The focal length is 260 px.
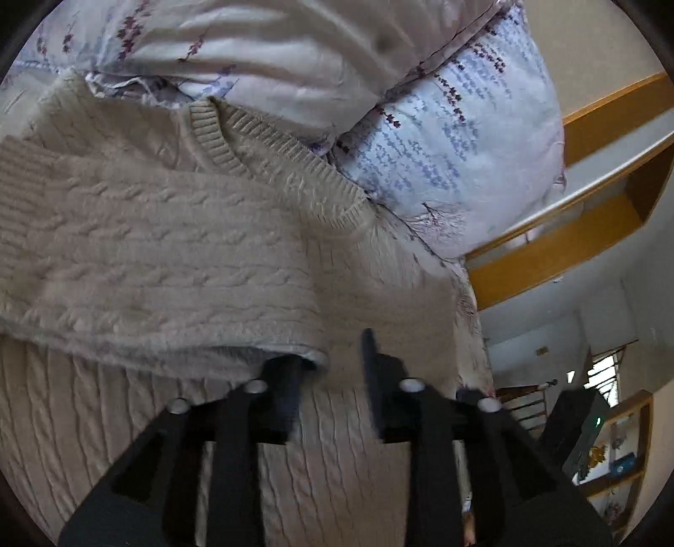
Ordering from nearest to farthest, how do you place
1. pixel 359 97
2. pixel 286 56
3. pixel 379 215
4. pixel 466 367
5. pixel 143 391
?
pixel 143 391 → pixel 286 56 → pixel 359 97 → pixel 379 215 → pixel 466 367

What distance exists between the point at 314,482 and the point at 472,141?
38.6 centimetres

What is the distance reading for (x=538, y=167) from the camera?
31.6 cm

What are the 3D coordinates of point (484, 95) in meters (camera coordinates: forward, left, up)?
(0.223, -0.183, 0.222)

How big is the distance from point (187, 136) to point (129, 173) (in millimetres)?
59

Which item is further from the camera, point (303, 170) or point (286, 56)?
point (303, 170)

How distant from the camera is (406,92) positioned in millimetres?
238

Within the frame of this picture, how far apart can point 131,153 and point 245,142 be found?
99 millimetres

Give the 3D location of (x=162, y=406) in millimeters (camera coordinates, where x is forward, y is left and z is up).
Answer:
(85, 77, -59)

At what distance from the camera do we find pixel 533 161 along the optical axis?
304 mm

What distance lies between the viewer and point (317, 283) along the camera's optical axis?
0.652 ft

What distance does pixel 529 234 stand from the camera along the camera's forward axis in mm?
1361

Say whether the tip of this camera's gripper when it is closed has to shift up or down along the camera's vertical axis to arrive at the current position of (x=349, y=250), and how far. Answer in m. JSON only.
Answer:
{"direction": "up", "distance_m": 0.059}

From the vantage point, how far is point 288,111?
0.18 metres

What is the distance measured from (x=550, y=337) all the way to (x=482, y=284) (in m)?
3.57

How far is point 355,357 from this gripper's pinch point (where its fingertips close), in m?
0.07

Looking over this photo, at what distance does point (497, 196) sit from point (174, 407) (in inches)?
17.94

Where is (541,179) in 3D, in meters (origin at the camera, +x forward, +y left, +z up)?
(0.342, -0.380, 0.176)

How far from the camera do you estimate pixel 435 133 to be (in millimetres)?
262

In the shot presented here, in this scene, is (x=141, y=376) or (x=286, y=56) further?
(x=286, y=56)

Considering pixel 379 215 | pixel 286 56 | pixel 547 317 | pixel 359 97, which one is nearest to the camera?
pixel 286 56

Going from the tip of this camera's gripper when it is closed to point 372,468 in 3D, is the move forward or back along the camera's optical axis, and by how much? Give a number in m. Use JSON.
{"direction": "forward", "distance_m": 0.023}

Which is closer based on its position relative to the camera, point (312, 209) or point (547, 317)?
point (312, 209)

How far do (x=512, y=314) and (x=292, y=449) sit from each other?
144.36 inches

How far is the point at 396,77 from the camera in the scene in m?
0.20

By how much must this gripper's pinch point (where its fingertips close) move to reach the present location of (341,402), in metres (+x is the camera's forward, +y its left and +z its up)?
(0.034, -0.004, -0.053)

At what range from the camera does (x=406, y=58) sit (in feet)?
0.60
